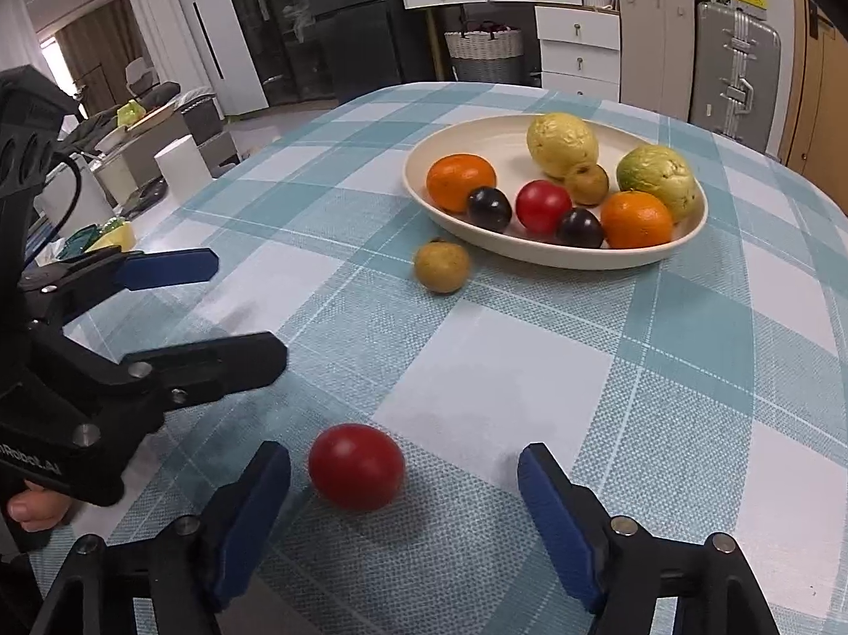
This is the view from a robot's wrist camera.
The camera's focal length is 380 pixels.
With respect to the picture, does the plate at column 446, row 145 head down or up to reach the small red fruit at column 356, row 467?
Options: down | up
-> down
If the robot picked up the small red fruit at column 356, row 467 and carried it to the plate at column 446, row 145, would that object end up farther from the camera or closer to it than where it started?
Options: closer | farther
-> farther
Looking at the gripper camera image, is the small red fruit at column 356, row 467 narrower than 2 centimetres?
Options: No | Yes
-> No
